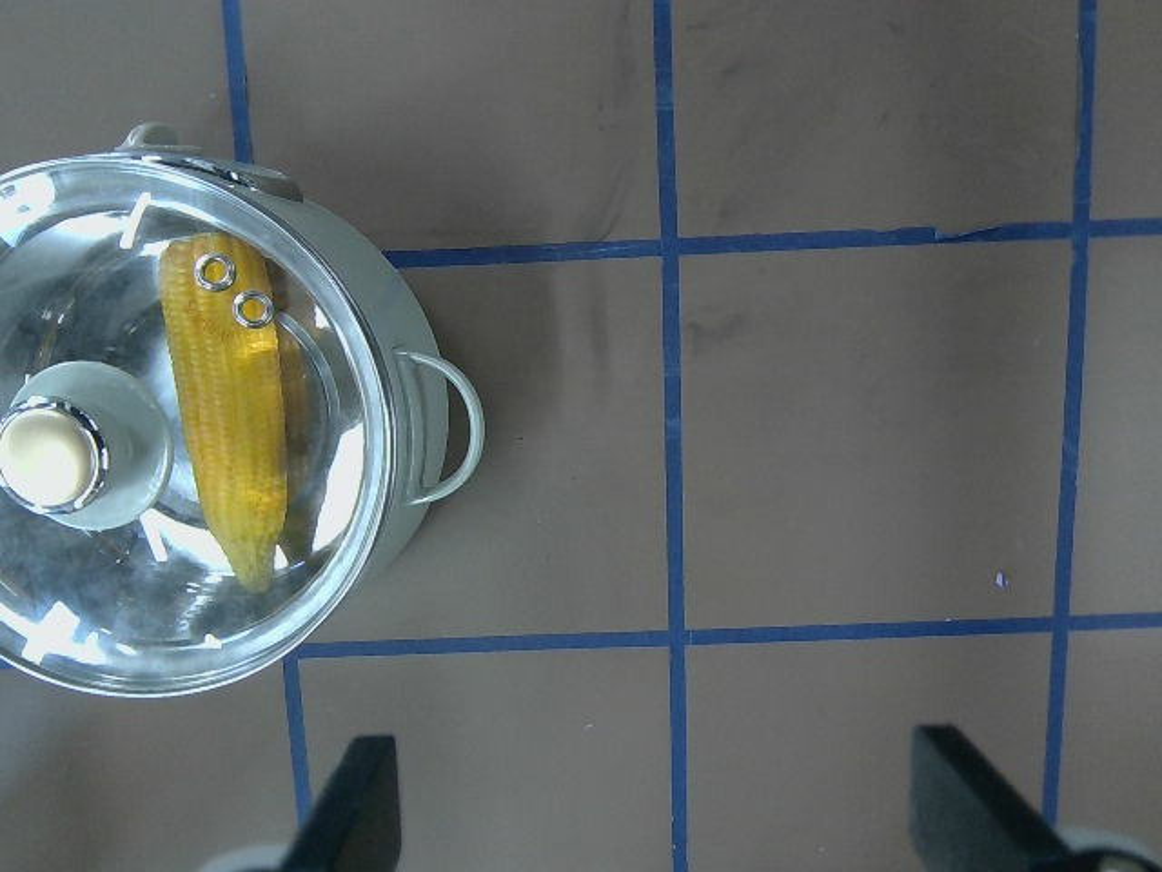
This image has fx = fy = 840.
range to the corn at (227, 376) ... 16.1 inches
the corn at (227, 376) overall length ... 7.0 inches
